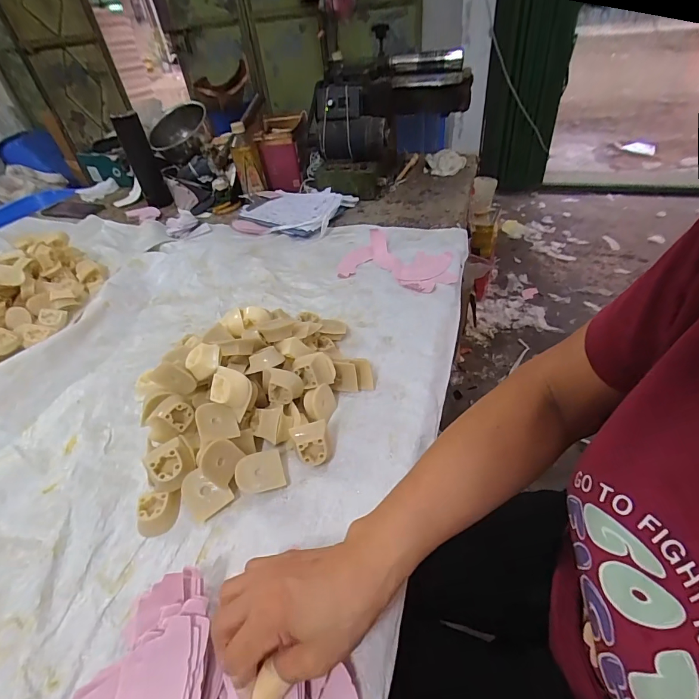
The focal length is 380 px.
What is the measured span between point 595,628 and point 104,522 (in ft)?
1.42

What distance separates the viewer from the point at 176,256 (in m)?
0.76

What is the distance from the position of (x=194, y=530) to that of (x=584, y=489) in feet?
1.16

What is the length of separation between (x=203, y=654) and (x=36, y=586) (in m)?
0.19

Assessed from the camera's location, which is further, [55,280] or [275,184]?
[275,184]

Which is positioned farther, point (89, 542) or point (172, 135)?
point (172, 135)

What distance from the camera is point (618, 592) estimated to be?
197 millimetres

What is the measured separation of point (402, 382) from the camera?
50.7 cm

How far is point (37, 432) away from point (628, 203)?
2.77m

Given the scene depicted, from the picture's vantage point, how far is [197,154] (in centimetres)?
103.5

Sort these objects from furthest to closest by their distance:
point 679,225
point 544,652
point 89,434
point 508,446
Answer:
1. point 679,225
2. point 89,434
3. point 544,652
4. point 508,446

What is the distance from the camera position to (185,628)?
28.7 cm

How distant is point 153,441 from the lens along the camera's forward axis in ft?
1.45

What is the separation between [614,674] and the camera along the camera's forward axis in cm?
19.3

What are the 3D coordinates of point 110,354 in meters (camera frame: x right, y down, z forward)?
(-0.372, 0.008, 0.599)

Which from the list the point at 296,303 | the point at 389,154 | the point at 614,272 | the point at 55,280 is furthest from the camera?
the point at 614,272

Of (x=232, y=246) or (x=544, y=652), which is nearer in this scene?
(x=544, y=652)

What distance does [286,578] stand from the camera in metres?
0.26

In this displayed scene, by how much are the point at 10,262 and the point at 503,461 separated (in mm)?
867

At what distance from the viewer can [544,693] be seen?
0.36 m

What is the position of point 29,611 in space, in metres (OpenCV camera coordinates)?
(-0.284, 0.233, 0.342)

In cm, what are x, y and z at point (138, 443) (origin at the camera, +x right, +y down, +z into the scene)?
(-26.3, 11.7, 47.9)

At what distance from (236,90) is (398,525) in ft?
7.87
